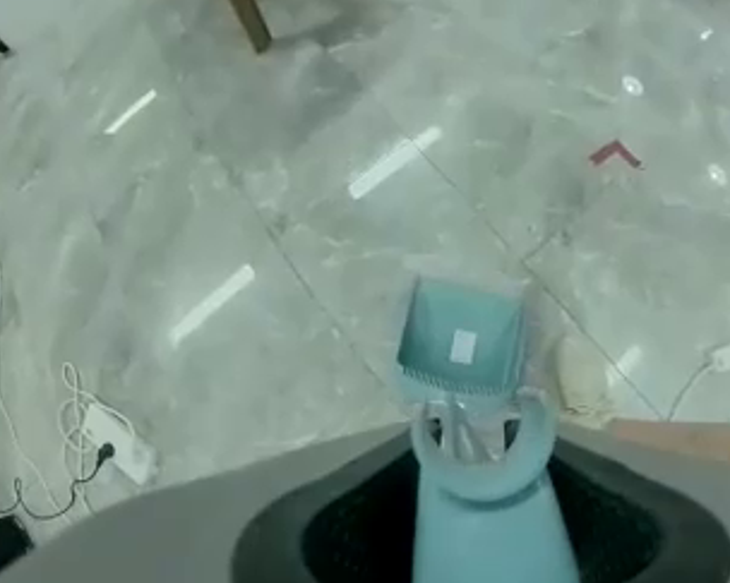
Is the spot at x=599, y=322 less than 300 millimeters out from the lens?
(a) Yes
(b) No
(b)
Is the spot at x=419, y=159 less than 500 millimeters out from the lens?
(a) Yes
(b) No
(b)
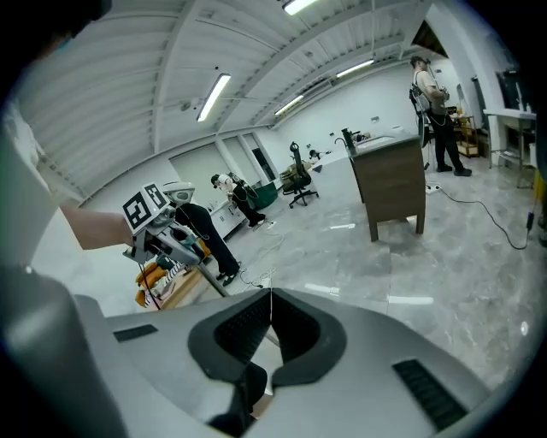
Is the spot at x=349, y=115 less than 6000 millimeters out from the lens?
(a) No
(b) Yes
(b)
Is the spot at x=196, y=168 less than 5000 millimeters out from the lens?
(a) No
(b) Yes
(b)
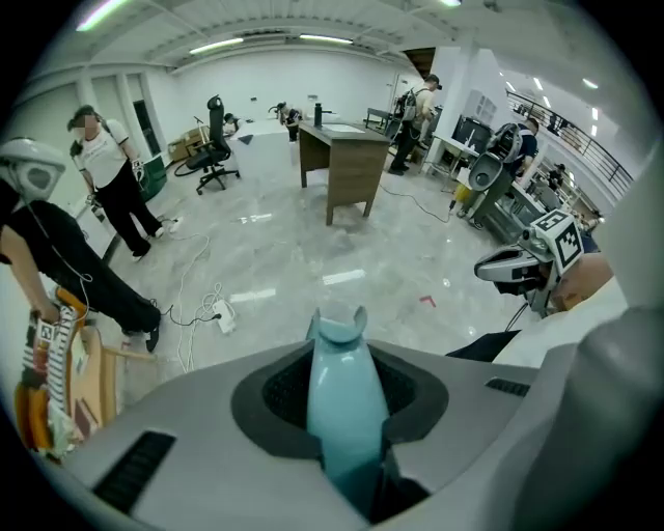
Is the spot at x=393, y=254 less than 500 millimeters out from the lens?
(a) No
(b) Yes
(a)
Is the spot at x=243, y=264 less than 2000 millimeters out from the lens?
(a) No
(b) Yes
(b)
